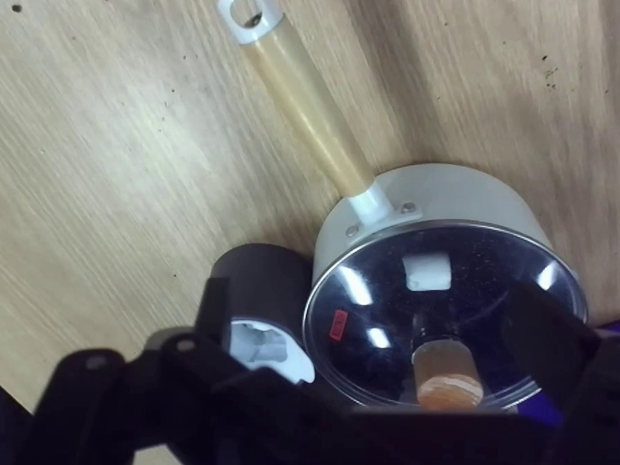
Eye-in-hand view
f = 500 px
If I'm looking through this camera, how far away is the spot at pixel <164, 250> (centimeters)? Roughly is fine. 41 cm
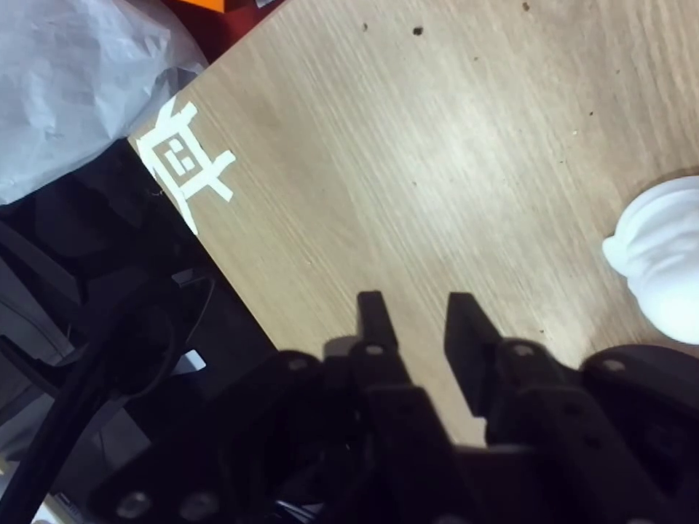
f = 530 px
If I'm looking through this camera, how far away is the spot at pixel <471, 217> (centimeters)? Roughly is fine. 37 cm
